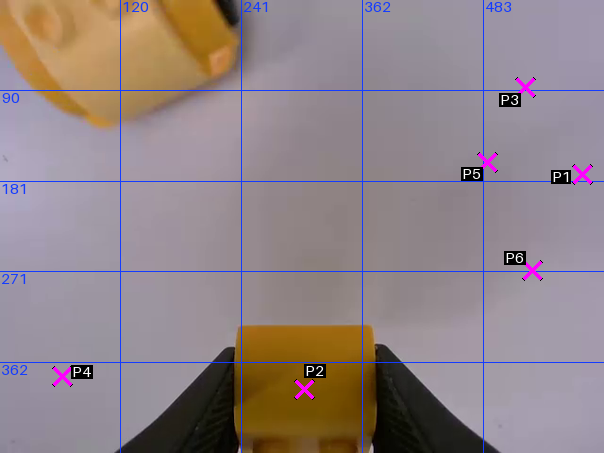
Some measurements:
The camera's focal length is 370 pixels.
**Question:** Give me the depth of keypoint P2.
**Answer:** 3.2 inches

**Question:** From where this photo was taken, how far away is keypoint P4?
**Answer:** 7.2 inches

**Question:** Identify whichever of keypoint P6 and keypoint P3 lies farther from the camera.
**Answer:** keypoint P6

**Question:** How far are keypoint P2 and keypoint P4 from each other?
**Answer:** 6.3 inches

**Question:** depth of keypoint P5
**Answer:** 5.5 inches

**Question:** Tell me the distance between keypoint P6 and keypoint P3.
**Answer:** 3.0 inches

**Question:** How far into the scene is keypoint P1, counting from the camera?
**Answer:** 5.6 inches

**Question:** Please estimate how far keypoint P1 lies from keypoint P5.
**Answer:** 1.5 inches

